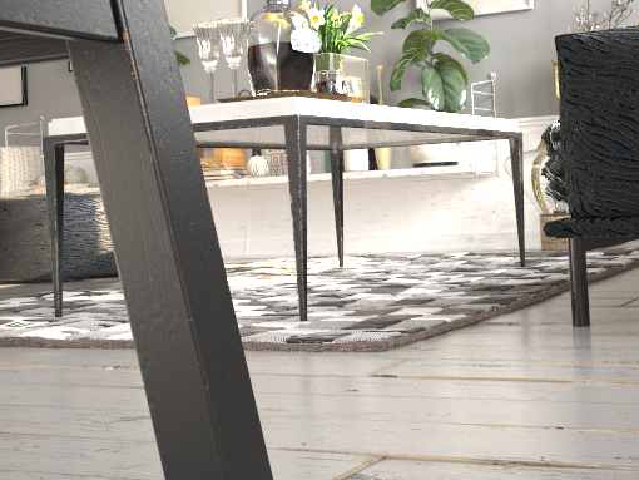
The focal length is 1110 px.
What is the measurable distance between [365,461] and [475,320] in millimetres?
1175

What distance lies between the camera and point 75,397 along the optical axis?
69.2 inches

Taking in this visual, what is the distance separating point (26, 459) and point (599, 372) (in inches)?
32.1

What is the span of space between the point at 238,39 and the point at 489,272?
46.1 inches

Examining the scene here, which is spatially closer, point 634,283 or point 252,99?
point 252,99

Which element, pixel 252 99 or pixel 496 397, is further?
pixel 252 99

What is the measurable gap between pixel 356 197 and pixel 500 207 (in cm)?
75

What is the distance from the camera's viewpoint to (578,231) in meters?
2.14

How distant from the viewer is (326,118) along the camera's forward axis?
99.9 inches

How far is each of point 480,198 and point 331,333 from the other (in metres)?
3.05

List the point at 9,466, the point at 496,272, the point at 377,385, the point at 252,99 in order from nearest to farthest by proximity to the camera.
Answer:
1. the point at 9,466
2. the point at 377,385
3. the point at 252,99
4. the point at 496,272

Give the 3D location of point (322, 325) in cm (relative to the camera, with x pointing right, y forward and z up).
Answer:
(1, 238, -18)

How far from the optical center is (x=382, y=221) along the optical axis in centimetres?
539

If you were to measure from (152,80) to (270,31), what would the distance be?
204 cm

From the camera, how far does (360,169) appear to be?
16.8ft

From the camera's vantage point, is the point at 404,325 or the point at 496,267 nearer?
the point at 404,325

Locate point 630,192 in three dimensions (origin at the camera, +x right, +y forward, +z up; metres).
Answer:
(0.59, 2.06, 0.09)

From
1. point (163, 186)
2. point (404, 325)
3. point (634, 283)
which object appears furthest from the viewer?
point (634, 283)

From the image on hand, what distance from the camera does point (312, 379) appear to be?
5.91 feet

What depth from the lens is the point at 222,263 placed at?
59cm

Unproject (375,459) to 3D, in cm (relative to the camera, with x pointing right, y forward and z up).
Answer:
(6, 123, -23)

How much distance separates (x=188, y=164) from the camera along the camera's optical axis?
1.90 ft

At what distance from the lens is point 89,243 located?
14.7 ft
